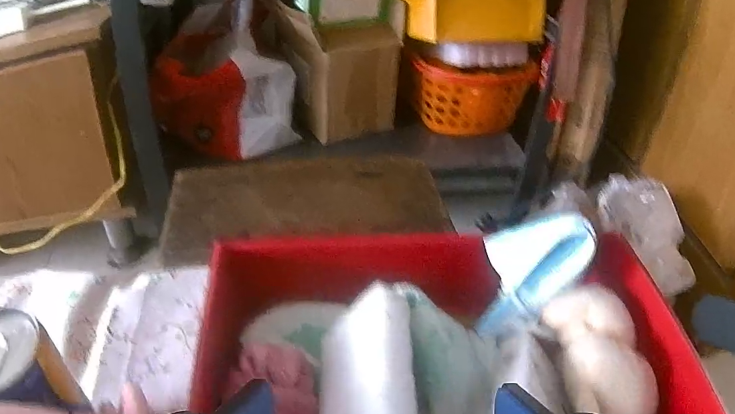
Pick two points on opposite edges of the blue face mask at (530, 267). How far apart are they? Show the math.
Real size ~ 5.3 cm
Edges: (513, 227), (545, 304)
Apparent size = sqrt((545 - 513)**2 + (304 - 227)**2) = 83 px
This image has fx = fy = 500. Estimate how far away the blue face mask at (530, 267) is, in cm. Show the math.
Distance = focal length * real size / apparent size = 500 * 5.3 / 83 = 31.9 cm
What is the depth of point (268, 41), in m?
0.680
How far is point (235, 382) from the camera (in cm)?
25.3
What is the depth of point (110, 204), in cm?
61.1
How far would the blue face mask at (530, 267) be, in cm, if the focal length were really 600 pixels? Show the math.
Distance = focal length * real size / apparent size = 600 * 5.3 / 83 = 38.3 cm
